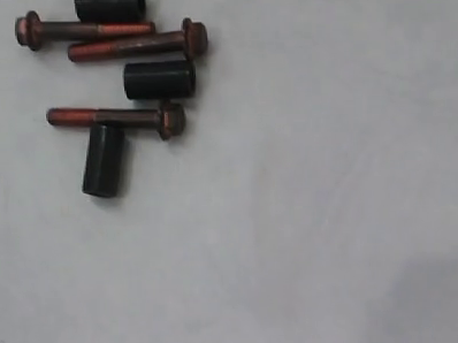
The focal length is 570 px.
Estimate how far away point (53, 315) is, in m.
0.29
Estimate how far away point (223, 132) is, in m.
0.28
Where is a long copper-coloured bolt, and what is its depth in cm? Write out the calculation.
Pixel: (32, 32)
Opposite edges: (15, 31), (154, 31)
Span in the image = 154 - 15 = 139 px
Actual span ≈ 7.2 cm
Distance = focal length * actual span / span in the image = 570 * 7.2 / 139 = 29.5 cm
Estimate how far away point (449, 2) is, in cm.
25.6
